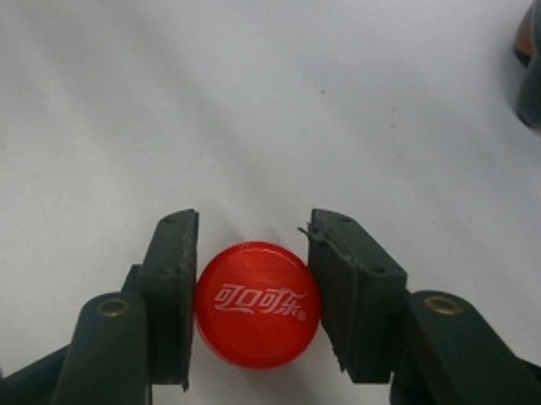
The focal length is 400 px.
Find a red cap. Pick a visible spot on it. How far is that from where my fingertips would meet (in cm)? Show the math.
Where the fingertips would meet: pixel (249, 242), depth ~ 11.2 cm
Red cap: pixel (257, 306), depth ~ 7.9 cm
Ahead = object depth - fingertip depth = 7.9 - 11.2 = -3.3 cm
Right of the fingertips ~ -0.1 cm
Down from the fingertips ~ 1.1 cm
Distance = sqrt(ahead**2 + right**2 + down**2) = sqrt((-3.3)**2 + (-0.1)**2 + 1.1**2) = 3.5 cm
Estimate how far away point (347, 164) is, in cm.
12.9
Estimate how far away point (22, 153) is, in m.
0.140
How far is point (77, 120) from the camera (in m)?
0.142
